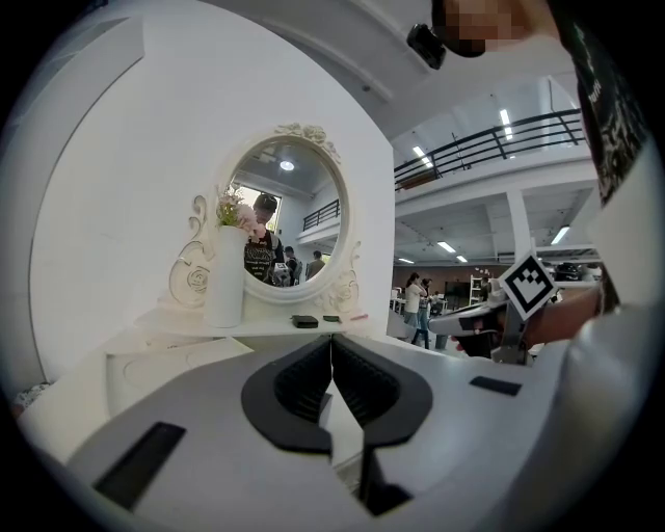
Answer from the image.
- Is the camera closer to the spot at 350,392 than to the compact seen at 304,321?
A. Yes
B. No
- A.
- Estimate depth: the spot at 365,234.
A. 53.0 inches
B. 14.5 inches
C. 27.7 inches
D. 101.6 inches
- C.
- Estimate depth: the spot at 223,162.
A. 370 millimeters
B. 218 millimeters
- A.
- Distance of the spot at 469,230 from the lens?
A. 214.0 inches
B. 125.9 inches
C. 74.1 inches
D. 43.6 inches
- B.
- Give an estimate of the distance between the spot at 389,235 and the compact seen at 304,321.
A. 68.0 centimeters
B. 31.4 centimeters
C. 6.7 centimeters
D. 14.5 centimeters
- A.
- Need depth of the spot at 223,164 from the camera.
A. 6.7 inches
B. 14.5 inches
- B.
